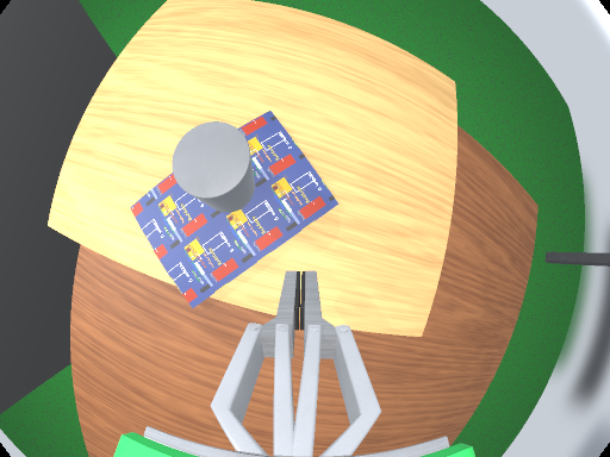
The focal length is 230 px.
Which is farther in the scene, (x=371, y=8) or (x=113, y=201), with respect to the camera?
(x=371, y=8)

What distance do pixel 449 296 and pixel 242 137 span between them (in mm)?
311

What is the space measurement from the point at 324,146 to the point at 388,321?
214 millimetres

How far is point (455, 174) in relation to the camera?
274 millimetres

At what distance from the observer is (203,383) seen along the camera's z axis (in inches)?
8.13

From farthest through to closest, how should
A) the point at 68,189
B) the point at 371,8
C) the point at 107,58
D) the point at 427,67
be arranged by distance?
the point at 371,8, the point at 107,58, the point at 427,67, the point at 68,189

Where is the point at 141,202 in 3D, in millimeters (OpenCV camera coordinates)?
(-165, -26, 192)

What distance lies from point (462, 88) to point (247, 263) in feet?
6.013

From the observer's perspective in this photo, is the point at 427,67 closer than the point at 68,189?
No

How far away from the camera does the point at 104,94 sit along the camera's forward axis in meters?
0.192

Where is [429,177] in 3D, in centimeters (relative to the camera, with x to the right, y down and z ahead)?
(16.0, -6.5, 26.5)

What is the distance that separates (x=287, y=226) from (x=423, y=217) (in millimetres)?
168

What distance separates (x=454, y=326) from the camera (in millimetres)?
267

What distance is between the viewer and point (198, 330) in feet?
0.689

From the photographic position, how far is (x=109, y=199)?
195mm

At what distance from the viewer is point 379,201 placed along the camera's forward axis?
250mm

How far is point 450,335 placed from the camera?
266 millimetres

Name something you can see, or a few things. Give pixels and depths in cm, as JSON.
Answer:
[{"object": "book", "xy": [243, 233], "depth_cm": 21.0}, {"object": "cylinder", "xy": [215, 166], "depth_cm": 12.9}]
